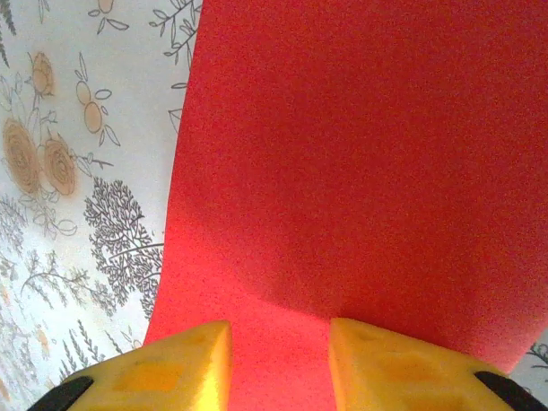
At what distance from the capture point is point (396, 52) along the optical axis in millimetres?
67

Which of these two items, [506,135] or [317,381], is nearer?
[506,135]

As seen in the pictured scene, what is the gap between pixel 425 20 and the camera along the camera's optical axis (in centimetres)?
6.3

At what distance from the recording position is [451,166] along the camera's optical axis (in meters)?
0.067

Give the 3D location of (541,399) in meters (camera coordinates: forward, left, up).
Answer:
(0.068, -0.053, -0.038)

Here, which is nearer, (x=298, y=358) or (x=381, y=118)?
(x=381, y=118)

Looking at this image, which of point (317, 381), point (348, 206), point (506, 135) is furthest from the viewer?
point (317, 381)

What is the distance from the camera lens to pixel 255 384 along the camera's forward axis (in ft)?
0.387

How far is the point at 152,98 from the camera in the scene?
11.2cm

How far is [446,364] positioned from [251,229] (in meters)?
0.057

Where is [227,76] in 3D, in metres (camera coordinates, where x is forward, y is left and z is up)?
(0.092, 0.012, 0.034)

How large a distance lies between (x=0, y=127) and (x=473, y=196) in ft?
0.746

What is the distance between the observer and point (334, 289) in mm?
90

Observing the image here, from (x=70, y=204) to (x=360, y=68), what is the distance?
0.489 feet

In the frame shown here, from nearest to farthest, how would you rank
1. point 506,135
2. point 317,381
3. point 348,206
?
point 506,135
point 348,206
point 317,381

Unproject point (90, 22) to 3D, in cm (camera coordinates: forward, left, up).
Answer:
(12.1, 6.4, 6.4)

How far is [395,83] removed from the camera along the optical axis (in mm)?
69

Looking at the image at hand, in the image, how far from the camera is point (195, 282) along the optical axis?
12.2 centimetres

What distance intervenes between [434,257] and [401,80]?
0.121ft

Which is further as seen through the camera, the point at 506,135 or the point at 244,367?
the point at 244,367

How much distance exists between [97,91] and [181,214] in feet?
0.192

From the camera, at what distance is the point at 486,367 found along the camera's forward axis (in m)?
0.064

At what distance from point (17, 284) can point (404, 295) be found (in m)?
0.265
